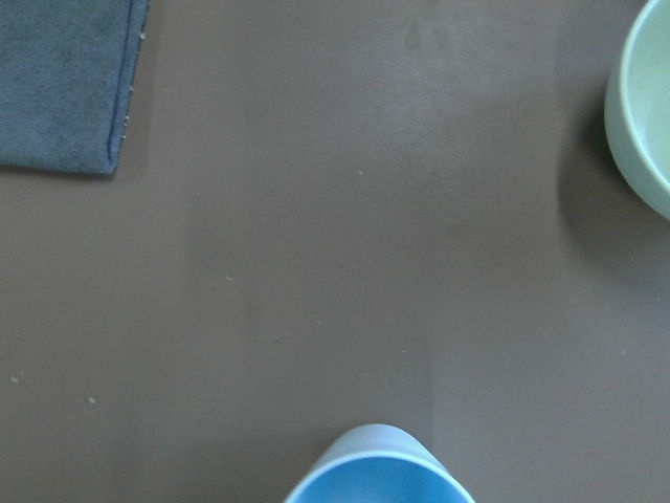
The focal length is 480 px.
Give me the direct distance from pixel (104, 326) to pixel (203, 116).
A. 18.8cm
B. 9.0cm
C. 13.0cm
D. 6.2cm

C.

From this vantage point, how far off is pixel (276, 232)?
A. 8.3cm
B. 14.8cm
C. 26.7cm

C.

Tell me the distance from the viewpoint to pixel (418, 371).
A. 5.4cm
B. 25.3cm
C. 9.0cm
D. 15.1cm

B.

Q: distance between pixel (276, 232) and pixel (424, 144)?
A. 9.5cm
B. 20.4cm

A.

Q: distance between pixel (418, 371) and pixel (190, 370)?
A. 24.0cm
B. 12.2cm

B.

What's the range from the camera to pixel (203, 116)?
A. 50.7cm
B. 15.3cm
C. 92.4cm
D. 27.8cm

D.

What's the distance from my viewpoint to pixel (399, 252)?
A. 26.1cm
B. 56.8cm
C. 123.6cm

A.

